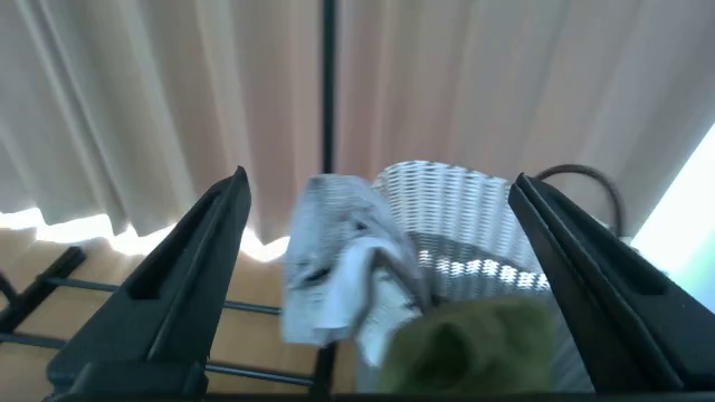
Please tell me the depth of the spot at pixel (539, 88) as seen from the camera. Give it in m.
0.782 meters

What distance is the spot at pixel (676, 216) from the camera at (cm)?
76.9 centimeters

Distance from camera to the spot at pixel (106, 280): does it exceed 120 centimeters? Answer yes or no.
no

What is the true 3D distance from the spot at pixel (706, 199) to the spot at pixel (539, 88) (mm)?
397 millimeters

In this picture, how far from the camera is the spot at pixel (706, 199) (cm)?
72.2 centimeters

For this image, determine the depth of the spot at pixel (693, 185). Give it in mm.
752 millimeters

